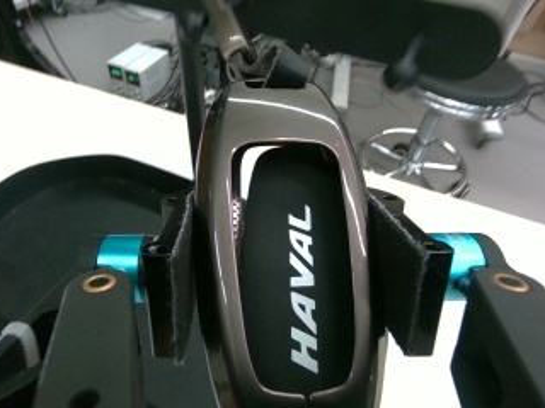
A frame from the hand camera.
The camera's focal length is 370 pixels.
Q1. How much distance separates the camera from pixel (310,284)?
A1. 3.2 in

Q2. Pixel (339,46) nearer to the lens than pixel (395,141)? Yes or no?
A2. yes

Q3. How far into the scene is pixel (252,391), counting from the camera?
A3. 2.9 in

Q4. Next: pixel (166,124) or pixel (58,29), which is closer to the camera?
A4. pixel (166,124)

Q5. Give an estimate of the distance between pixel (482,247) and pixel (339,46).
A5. 3.7 in

